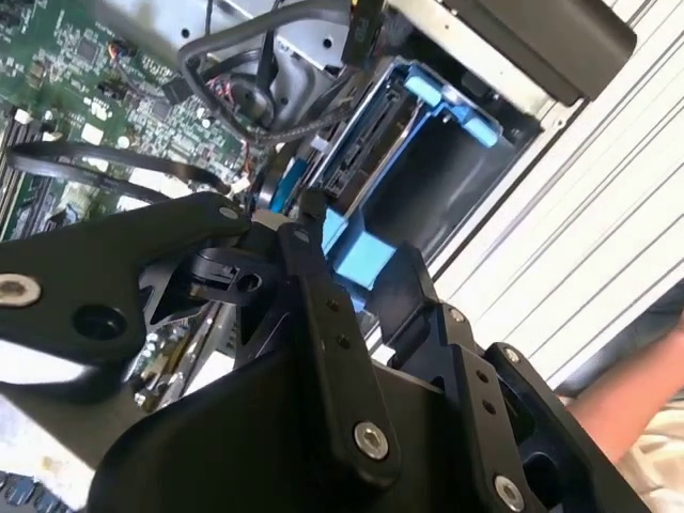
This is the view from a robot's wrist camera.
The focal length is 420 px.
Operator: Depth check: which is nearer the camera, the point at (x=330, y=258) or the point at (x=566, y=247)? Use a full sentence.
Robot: Checking the point at (x=330, y=258) against the point at (x=566, y=247), the one with less depth is the point at (x=330, y=258).
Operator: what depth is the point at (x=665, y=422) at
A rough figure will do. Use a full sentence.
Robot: The distance between the camera and the point at (x=665, y=422) comes out to 23 inches.
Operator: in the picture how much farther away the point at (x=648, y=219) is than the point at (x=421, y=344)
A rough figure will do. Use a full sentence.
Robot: Relative to the point at (x=421, y=344), the point at (x=648, y=219) is further back by 10 inches.
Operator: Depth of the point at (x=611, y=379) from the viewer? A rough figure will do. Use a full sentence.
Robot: The camera sees the point at (x=611, y=379) at a depth of 22 inches.
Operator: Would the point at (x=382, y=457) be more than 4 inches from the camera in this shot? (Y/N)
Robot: N.
